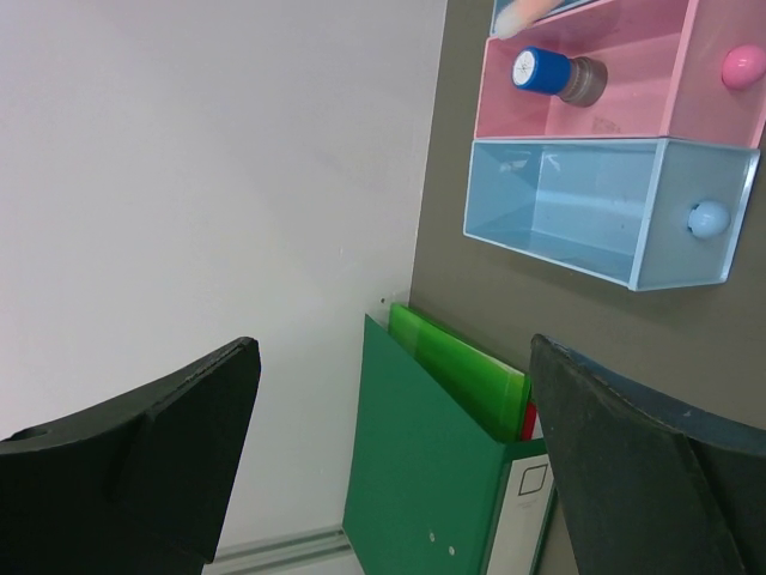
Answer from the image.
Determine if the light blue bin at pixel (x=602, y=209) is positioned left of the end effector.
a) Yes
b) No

b

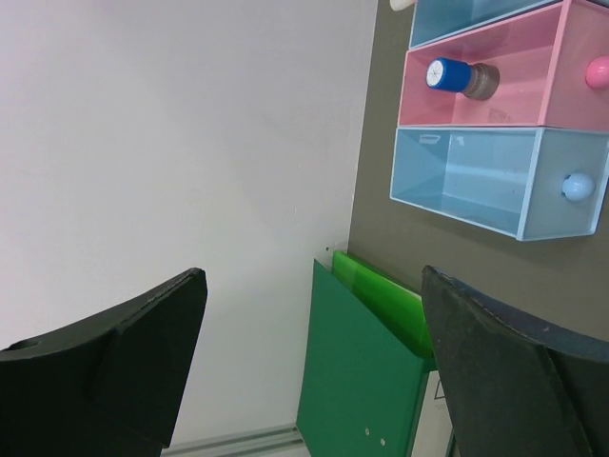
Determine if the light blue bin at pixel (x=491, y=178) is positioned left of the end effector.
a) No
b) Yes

a

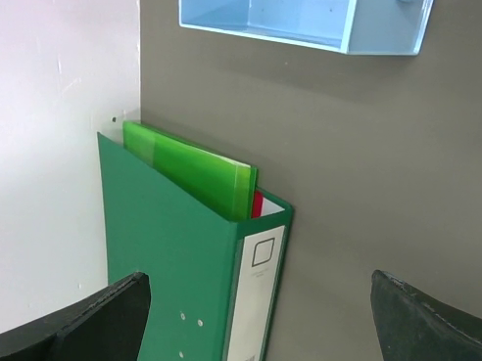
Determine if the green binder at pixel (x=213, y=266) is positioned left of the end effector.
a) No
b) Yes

b

